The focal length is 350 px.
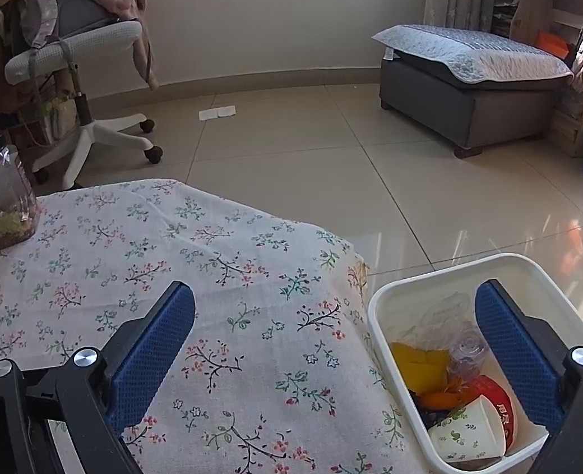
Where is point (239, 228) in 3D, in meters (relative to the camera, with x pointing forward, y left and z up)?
(0.455, 0.069, 0.010)

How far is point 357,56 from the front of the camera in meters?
1.650

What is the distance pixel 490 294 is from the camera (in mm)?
93

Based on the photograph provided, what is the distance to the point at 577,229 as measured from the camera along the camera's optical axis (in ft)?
2.385

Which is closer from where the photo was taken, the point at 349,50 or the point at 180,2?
the point at 180,2

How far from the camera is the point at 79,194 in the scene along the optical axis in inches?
20.54

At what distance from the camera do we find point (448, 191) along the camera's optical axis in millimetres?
913

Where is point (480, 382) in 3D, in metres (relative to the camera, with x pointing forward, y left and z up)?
(0.411, -0.258, -0.220)

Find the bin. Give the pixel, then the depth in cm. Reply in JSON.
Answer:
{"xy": [455, 282], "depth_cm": 36.2}

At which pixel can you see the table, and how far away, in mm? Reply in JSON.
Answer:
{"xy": [253, 327], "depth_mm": 312}

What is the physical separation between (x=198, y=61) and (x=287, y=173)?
40.27 inches

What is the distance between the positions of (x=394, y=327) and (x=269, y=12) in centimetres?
164.5

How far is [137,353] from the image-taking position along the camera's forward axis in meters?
0.081

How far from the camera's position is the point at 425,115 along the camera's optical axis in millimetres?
1147

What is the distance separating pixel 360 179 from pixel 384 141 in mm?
277

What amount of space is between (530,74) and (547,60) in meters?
0.139

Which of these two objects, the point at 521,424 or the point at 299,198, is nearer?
the point at 521,424

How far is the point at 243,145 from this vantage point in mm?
1207

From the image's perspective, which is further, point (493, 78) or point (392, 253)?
point (493, 78)
